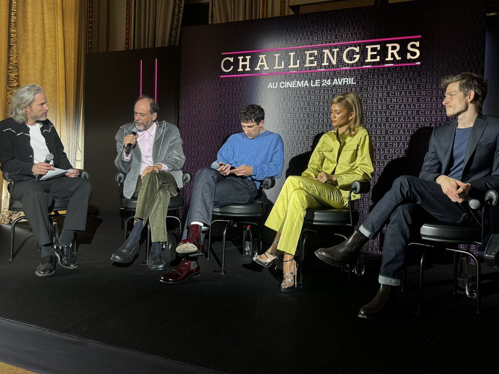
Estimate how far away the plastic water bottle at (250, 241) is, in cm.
376.6
